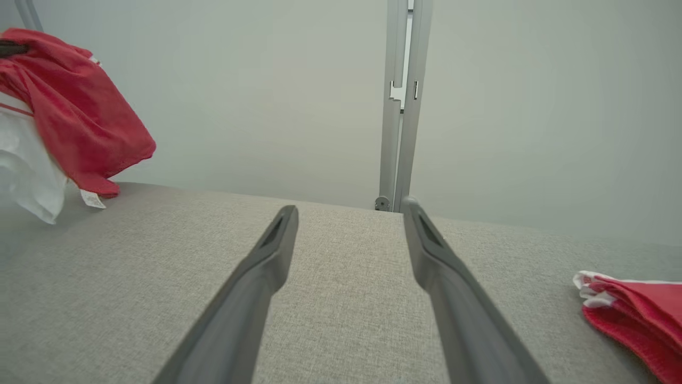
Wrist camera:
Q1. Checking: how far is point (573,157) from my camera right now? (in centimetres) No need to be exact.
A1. Close to 50 centimetres.

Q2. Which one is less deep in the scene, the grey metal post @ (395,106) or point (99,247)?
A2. Going with point (99,247).

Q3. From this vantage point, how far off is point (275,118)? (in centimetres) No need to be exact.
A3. Depth: 63 centimetres.

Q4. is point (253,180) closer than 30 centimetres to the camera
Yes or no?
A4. No.

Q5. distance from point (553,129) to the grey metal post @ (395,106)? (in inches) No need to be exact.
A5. 12 inches

